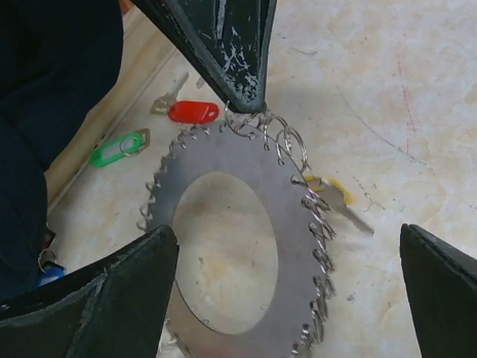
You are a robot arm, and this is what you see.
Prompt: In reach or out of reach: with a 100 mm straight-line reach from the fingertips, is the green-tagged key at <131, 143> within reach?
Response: No.

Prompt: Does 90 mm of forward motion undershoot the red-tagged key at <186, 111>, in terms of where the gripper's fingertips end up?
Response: Yes.

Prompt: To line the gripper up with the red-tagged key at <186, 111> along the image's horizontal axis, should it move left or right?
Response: Left.

